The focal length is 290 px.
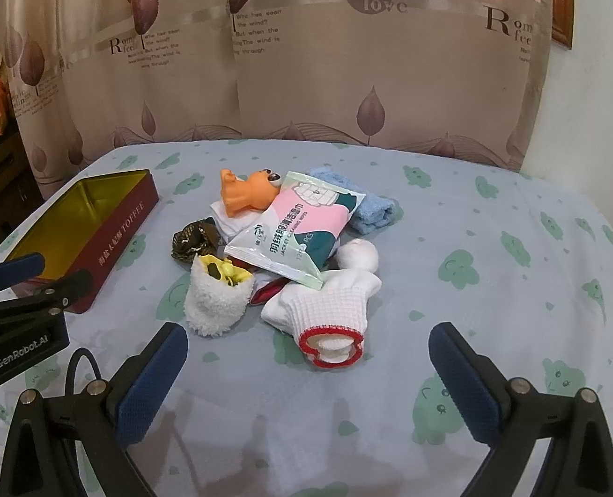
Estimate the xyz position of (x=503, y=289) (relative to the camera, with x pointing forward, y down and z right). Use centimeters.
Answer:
(25.4, 4.5, 20.9)

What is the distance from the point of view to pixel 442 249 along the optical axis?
0.30m

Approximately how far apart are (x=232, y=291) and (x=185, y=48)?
509 mm

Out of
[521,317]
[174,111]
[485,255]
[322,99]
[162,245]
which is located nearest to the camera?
[521,317]

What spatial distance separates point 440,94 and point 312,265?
0.40 metres

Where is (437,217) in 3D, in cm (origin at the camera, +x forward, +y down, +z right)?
(34.9, -4.0, 17.1)

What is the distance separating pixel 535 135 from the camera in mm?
393

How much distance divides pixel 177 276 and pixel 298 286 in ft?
0.45

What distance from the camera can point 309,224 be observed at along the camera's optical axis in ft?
0.84

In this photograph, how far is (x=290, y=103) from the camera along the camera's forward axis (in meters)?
0.49

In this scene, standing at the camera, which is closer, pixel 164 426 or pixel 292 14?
pixel 164 426

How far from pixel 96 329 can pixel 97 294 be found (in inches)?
1.98

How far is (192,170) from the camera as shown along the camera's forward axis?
0.47 m

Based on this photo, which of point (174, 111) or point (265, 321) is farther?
point (174, 111)

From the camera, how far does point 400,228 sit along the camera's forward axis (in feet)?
1.09

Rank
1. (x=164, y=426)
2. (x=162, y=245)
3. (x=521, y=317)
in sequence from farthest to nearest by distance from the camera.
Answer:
(x=162, y=245) > (x=521, y=317) > (x=164, y=426)

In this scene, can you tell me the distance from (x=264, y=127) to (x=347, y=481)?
1.853 feet

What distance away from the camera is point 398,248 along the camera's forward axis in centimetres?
30.8

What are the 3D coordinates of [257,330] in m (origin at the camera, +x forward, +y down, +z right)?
(0.235, 0.070, -0.041)

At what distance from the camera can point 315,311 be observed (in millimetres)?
201

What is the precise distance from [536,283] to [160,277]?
0.42m

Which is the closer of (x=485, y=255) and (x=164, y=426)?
(x=164, y=426)

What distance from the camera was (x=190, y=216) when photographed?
36.4cm
